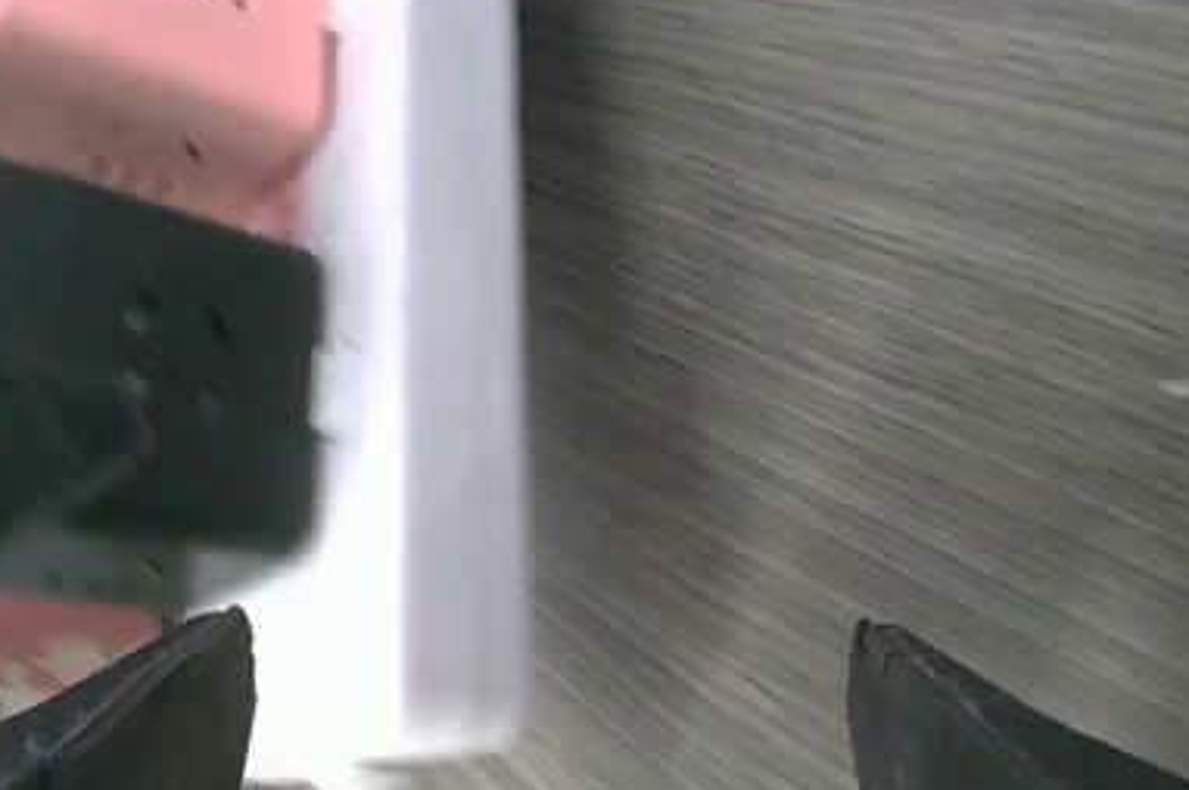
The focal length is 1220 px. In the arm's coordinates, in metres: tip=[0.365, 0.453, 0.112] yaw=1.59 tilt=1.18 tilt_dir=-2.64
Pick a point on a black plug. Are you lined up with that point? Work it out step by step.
Black plug: pixel (160, 381)
Where the gripper would land, going straight down: (934, 638)
Error right in the image ≈ -0.071 m
Error up in the image ≈ 0.040 m
Image right, in the arm's axes = (cos(yaw), sin(yaw)) = (cos(1.59), sin(1.59)) = (-0.019, 1.000)
Image up, in the arm's axes = (-sin(yaw), cos(yaw)) = (-1.000, -0.019)
Move = error right · image right + error up · image up = -0.071 · (-0.019, 1.000) + 0.040 · (-1.000, -0.019) = (-0.039, -0.072) m
Goal = tip + move = (0.365, 0.453) + (-0.039, -0.072) = (0.326, 0.381) m
Distance to move = √((-0.039)² + (-0.072)²) = 0.082 m
Lined up (within 0.02 m)? 0.082 ≥ 0.02, so no
